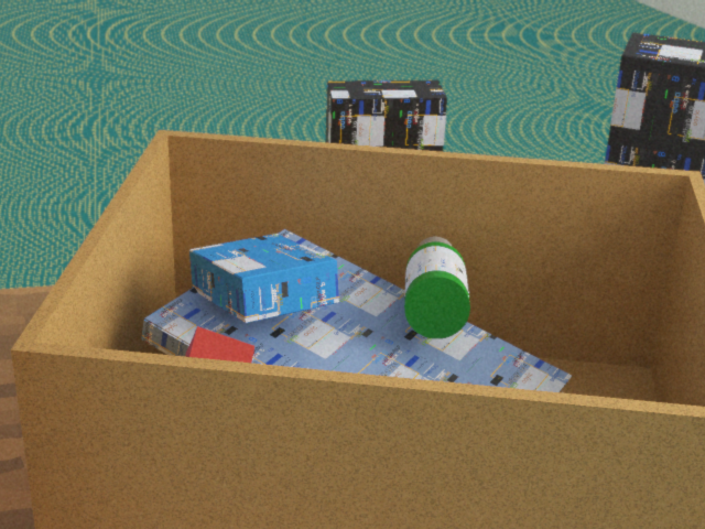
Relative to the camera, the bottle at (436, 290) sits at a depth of 29 inches.
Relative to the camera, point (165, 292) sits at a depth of 35 inches.
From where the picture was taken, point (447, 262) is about 30 inches away.
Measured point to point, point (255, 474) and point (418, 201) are 12 inches apart.
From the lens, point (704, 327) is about 29 inches away.
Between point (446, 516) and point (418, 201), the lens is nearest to point (446, 516).
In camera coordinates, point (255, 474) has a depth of 24 inches.
